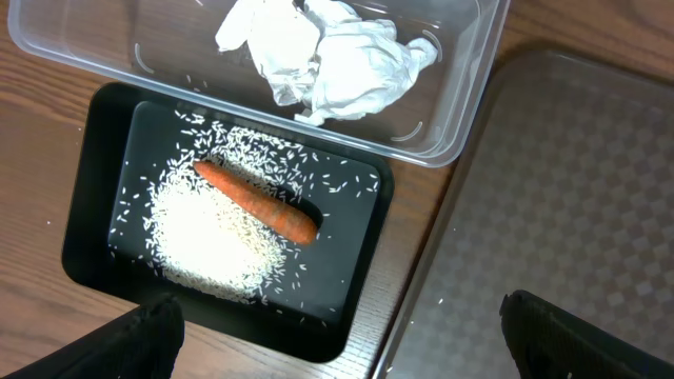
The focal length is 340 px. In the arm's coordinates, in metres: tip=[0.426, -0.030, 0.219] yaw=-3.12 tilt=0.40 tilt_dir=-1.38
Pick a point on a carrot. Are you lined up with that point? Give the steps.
Carrot: pixel (279, 216)
Spot straight below the gripper: (356, 210)
Gap right in the picture ≈ -0.067 m
Gap up in the picture ≈ -0.004 m
Picture right, in the arm's axes = (cos(yaw), sin(yaw)) = (cos(-3.12), sin(-3.12)) = (-1.000, -0.022)
Picture up, in the arm's axes = (-sin(yaw), cos(yaw)) = (0.022, -1.000)
Move = gap right × picture right + gap up × picture up = -0.067 × (-1.000, -0.022) + (-0.004) × (0.022, -1.000) = (0.067, 0.005) m
Target = tip + move = (0.426, -0.030) + (0.067, 0.005) = (0.493, -0.025) m
Distance to move = √(0.067² + 0.005²) = 0.067 m
Lined up (within 0.02 m)? 0.067 ≥ 0.02, so no
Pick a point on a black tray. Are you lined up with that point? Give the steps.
Black tray: pixel (134, 125)
Spot straight below the gripper: (356, 210)
Gap right in the picture ≈ -0.219 m
Gap up in the picture ≈ 0.079 m
Picture right, in the arm's axes = (cos(yaw), sin(yaw)) = (cos(-3.12), sin(-3.12)) = (-1.000, -0.022)
Picture up, in the arm's axes = (-sin(yaw), cos(yaw)) = (0.022, -1.000)
Move = gap right × picture right + gap up × picture up = -0.219 × (-1.000, -0.022) + 0.079 × (0.022, -1.000) = (0.221, -0.074) m
Target = tip + move = (0.426, -0.030) + (0.221, -0.074) = (0.647, -0.104) m
Distance to move = √(0.221² + (-0.074)²) = 0.233 m
Lined up (within 0.02 m)? 0.233 ≥ 0.02, so no
